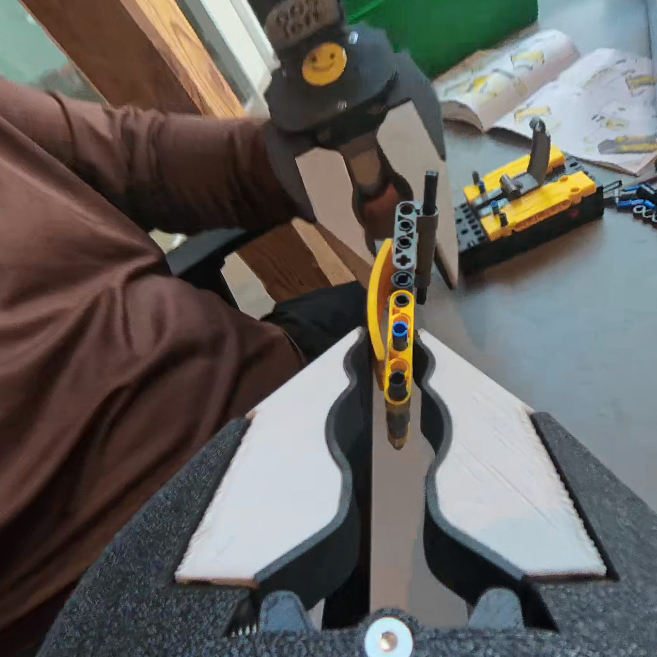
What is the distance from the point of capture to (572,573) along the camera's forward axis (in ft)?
0.179

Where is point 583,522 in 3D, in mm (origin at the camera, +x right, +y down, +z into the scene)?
(44, 33, 62)

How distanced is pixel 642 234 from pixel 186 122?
40.5cm

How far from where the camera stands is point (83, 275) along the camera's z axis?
1.294ft

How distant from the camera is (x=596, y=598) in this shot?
5.1cm

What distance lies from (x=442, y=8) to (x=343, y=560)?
0.652m

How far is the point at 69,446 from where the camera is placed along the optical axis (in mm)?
310

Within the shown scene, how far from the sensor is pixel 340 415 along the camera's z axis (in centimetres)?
9.7

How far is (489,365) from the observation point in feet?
0.814

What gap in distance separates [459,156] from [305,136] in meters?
0.243

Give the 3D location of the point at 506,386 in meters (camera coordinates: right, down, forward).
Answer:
(0.108, 0.036, 0.231)

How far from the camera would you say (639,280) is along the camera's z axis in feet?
0.755

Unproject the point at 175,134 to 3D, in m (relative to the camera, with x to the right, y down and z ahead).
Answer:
(-0.134, -0.175, 0.444)

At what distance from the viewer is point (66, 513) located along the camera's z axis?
0.307 meters

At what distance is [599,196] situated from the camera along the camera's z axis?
0.268 metres
